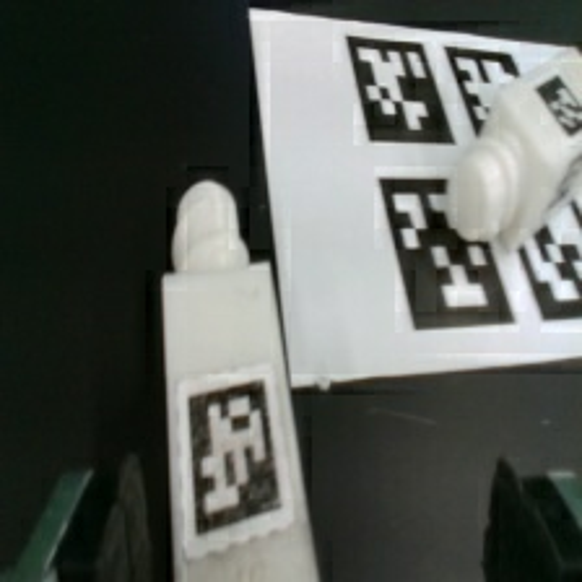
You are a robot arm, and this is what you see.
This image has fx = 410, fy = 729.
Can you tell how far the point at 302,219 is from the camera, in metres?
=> Roughly 0.171 metres.
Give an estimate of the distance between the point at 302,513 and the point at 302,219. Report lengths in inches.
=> Roughly 3.5 inches.
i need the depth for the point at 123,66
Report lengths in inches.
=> Roughly 7.3 inches.
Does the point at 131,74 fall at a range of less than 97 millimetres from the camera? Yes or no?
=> No.
